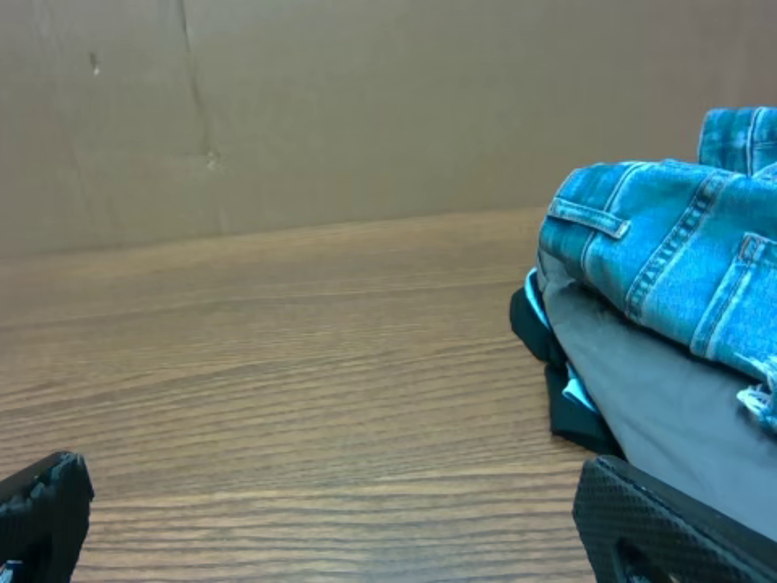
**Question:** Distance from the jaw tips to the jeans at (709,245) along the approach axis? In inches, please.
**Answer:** Approximately 7.9 in.

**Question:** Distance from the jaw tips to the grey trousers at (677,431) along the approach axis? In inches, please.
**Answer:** Approximately 5.6 in.

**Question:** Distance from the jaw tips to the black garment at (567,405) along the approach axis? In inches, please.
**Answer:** Approximately 7.5 in.

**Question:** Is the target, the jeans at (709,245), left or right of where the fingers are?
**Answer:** I'd say right.

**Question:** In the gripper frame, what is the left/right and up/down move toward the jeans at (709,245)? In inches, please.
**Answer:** Shift 8.1 in right and 1.0 in down.

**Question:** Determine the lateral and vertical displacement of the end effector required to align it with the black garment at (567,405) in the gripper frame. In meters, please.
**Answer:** You'd move 0.143 m right and 0.127 m down.

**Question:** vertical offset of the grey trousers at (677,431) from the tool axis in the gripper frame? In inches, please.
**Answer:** Move 4.2 in down.

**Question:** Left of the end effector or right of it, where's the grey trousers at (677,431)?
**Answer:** Confirmed: right.

